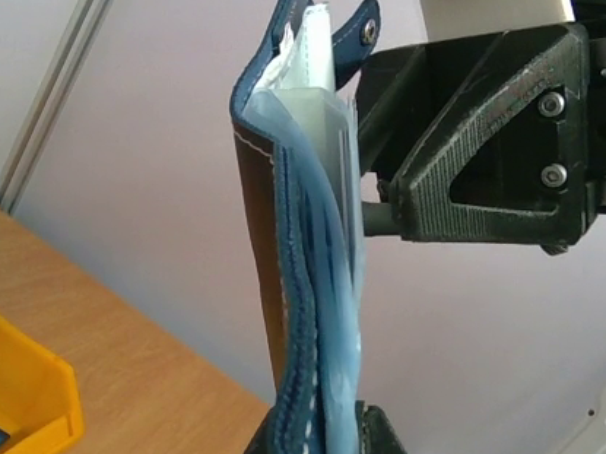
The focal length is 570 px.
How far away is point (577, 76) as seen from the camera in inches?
6.38

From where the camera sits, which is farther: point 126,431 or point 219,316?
point 219,316

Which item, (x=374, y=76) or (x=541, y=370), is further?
(x=541, y=370)

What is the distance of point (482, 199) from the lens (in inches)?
7.19

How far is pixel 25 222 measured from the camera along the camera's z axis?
909 millimetres

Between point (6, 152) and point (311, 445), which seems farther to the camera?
point (6, 152)

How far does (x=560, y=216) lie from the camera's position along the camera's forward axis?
16.8cm

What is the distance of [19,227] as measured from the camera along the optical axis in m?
0.852

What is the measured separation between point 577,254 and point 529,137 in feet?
1.981

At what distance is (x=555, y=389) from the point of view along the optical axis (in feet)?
2.397

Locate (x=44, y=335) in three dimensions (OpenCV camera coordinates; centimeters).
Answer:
(-29.9, 12.5, 66.6)

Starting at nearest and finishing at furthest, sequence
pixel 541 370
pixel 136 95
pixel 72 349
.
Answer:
pixel 72 349 → pixel 541 370 → pixel 136 95

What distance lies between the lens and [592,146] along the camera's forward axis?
0.181 metres

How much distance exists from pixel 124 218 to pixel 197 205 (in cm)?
12.1

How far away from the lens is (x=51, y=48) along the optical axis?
82.9 centimetres

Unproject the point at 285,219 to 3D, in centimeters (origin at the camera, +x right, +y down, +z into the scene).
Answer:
(-0.3, -0.1, 8.8)

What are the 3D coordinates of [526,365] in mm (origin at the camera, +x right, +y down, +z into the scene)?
(293, 182, 736)

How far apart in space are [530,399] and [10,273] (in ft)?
2.284

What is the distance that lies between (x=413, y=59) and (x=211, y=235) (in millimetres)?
667

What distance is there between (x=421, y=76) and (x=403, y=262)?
586 mm

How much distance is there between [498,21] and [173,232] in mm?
703

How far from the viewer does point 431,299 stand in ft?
2.482

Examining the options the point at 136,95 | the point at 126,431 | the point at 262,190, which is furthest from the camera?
the point at 136,95
